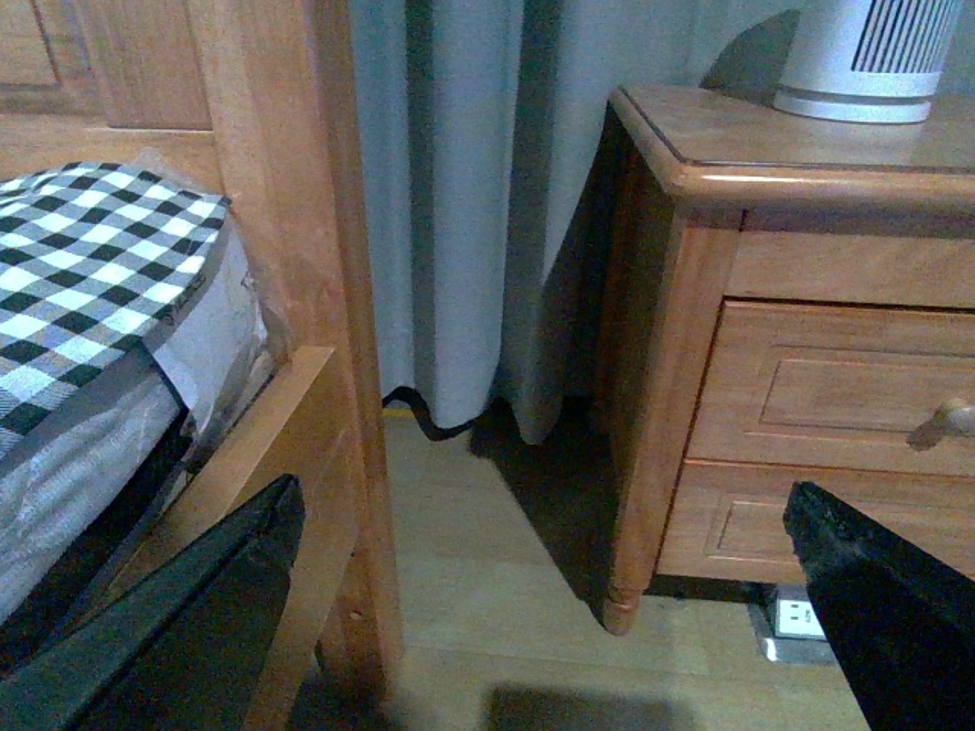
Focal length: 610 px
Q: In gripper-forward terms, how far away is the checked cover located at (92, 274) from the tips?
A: 15.1 cm
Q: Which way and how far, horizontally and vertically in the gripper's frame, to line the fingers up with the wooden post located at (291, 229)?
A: left by 11.3 cm, down by 2.5 cm
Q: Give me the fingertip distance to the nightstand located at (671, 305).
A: 34.5 cm
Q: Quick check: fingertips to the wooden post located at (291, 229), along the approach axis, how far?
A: 24.2 cm
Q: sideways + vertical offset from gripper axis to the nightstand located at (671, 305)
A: right by 11.8 cm, down by 9.9 cm
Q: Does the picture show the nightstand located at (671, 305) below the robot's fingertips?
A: no
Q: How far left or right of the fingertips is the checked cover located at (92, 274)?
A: left by 16.6 cm
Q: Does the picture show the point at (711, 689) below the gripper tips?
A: yes
